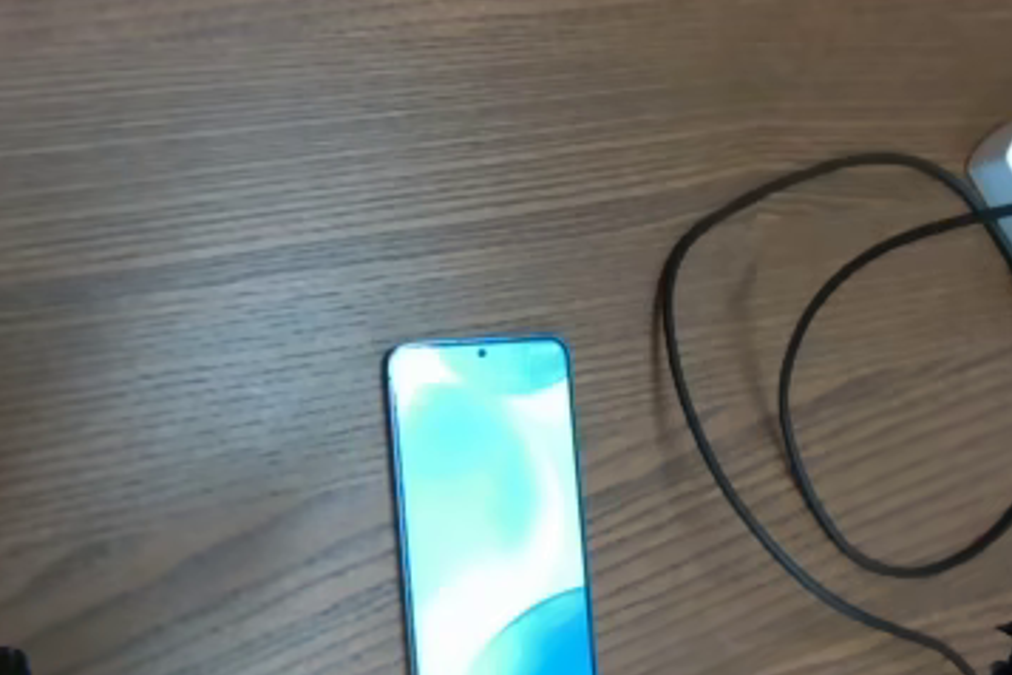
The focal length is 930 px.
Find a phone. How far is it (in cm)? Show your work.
Location: (480, 389)
Edges: (403, 552), (581, 537)
Apparent size = √((581 − 403)² + (552 − 537)²) = 179 px
Actual size ≈ 7.3 cm
Depth = focal length × actual size ÷ apparent size = 930 × 7.3 ÷ 179 = 37.9 cm
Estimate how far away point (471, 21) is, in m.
0.38
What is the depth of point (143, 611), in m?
0.32
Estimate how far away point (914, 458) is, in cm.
44.6
